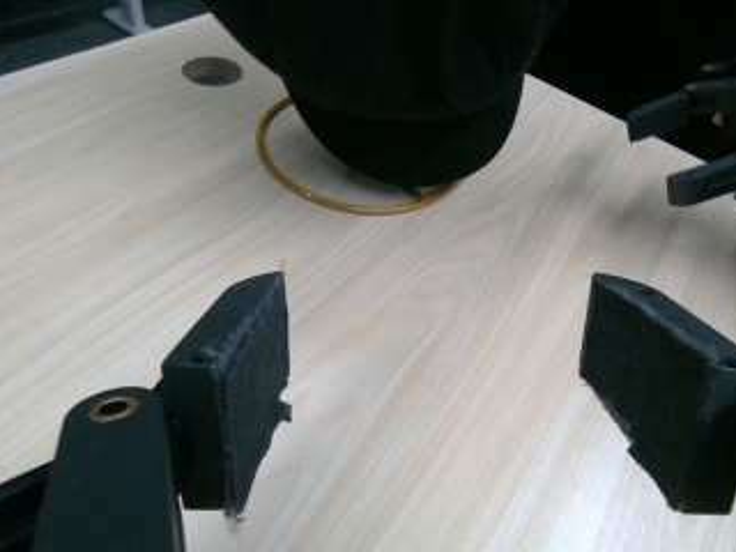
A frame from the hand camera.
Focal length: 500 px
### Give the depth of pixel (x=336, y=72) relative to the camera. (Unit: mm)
240

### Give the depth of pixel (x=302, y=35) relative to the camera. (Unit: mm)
231

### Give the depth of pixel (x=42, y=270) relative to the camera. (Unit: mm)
284

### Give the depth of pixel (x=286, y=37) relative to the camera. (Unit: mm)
235

